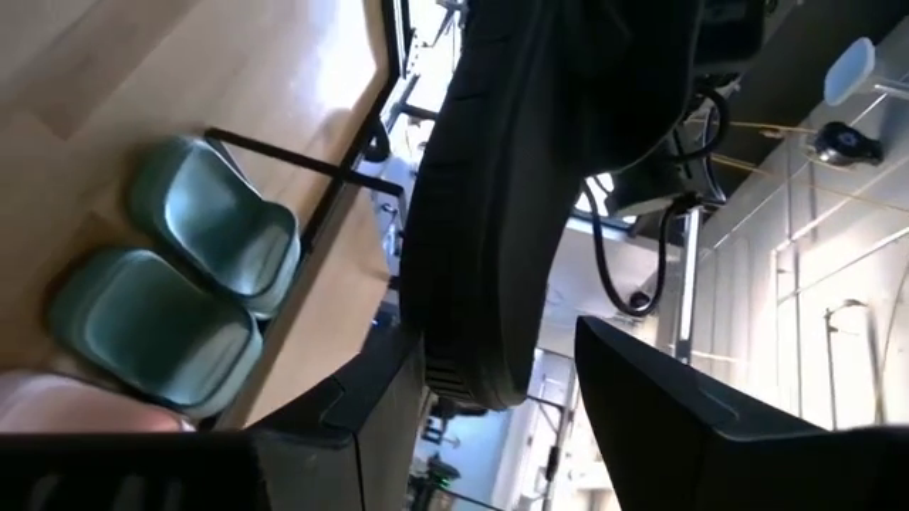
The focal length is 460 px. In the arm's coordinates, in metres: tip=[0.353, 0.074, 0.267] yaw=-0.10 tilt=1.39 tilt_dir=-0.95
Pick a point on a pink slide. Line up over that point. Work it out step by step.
Pink slide: pixel (51, 403)
Where the gripper would land: left of the picture
Gap right in the picture ~ -0.077 m (measured in the arm's xy plane; from this camera angle, the point appears right of the landing spot)
Gap up in the picture ~ -0.201 m
Picture right, in the arm's axes = (cos(yaw), sin(yaw)) = (cos(-0.10), sin(-0.10)) = (0.995, -0.100)
Picture up, in the arm's axes = (-sin(yaw), cos(yaw)) = (0.100, 0.995)
Move = gap right * picture right + gap up * picture up = -0.077 * (0.995, -0.100) + (-0.201) * (0.100, 0.995) = (-0.097, -0.192) m
Goal = tip + move = (0.353, 0.074) + (-0.097, -0.192) = (0.256, -0.118) m
Distance to move = sqrt((-0.097)**2 + (-0.192)**2) = 0.215 m
Lined up to begin with (within 0.02 m)? 0.215 >= 0.02, so no
